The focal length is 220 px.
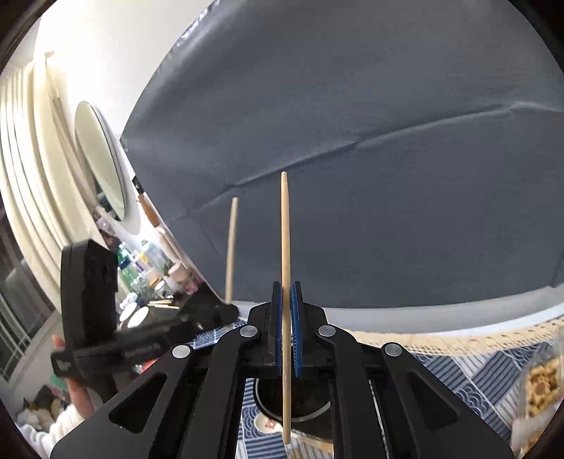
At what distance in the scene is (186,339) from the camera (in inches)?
5.19

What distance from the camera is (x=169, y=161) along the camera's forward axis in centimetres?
40.8

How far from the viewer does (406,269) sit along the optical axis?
29.0cm

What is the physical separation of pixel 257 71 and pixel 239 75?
0.03m

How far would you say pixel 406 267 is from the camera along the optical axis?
0.944 feet

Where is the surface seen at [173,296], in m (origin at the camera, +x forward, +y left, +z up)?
(0.684, 0.379, -0.216)

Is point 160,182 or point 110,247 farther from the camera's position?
point 110,247

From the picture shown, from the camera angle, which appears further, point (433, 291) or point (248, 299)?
point (248, 299)

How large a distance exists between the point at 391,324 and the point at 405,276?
10.6 centimetres

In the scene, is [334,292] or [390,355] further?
[334,292]

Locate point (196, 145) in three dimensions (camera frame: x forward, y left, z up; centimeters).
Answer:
(34.4, 15.0, 15.9)

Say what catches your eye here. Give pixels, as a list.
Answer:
- black holder [310, 403]

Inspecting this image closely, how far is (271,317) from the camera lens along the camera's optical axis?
0.09 metres

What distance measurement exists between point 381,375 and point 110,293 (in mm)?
207

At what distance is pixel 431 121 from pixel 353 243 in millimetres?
203

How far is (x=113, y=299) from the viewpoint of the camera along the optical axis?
5.85 inches

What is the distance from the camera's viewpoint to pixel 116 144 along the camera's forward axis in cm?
49.2

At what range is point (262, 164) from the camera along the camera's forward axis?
0.30 metres
